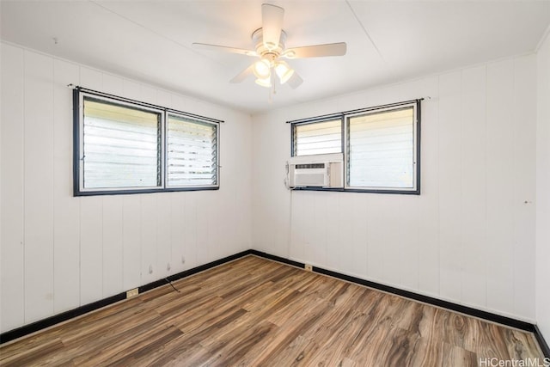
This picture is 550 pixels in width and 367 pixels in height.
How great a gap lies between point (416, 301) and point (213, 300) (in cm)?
223

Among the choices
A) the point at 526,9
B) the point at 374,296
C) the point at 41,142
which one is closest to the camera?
the point at 526,9

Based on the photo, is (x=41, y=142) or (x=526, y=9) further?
(x=41, y=142)

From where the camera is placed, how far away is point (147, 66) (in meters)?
2.38

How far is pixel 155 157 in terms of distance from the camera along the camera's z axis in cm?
298

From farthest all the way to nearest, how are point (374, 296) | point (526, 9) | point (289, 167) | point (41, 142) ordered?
point (289, 167) → point (374, 296) → point (41, 142) → point (526, 9)

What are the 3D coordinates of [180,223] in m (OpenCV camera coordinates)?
(-1.26, 0.54, 3.22)

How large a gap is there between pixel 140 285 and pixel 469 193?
3657mm

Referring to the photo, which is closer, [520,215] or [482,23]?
[482,23]

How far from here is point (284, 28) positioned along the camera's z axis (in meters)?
1.76

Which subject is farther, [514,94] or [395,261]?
[395,261]

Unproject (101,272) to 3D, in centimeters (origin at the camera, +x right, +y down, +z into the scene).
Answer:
(-179, 91, 250)

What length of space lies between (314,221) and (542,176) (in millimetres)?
2290

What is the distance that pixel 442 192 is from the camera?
2514 mm

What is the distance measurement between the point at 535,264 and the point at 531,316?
0.46 meters

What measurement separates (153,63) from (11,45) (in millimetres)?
1041

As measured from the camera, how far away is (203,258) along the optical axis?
3498 mm

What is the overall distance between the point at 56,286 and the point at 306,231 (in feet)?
9.26

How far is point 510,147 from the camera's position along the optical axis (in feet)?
7.17

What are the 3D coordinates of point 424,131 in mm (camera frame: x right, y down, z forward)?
(1615, -555, 2607)

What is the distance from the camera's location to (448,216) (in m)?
2.48

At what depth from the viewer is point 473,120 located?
2.35m

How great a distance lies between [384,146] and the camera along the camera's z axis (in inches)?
115
